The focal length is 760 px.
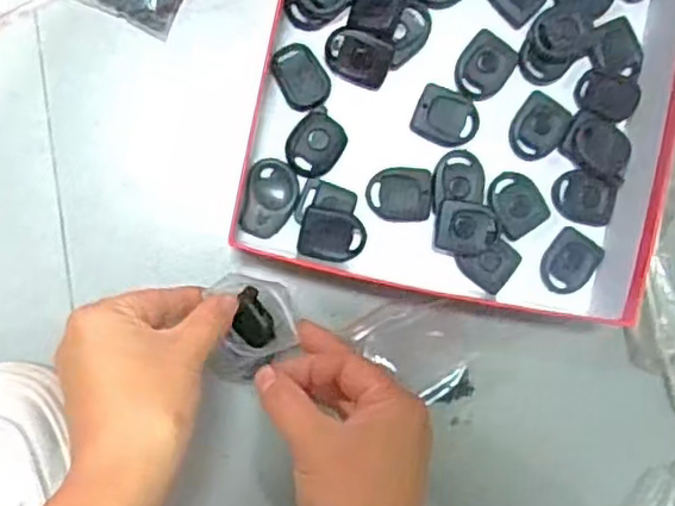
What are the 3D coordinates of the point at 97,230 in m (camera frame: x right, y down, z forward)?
(-0.140, -0.013, 0.448)

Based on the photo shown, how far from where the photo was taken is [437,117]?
1.496 ft

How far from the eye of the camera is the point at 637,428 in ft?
1.55

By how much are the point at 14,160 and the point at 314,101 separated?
175 millimetres

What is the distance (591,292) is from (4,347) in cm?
35.4

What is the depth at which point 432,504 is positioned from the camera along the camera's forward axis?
1.521 ft

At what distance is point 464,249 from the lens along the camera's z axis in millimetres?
451

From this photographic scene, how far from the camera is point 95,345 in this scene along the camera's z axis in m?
0.32

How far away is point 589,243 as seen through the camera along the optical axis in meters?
0.46

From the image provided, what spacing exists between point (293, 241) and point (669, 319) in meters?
0.23

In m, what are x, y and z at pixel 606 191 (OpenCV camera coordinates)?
(0.166, -0.038, 0.460)

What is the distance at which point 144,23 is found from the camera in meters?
0.44

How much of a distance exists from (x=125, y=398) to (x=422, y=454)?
4.89 inches

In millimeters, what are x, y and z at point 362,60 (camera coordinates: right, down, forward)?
(15, -113, 442)

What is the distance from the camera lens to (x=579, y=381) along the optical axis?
0.48m

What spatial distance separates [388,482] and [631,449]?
9.25 inches

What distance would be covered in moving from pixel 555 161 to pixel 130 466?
31.0cm

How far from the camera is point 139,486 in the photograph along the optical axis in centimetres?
28.3
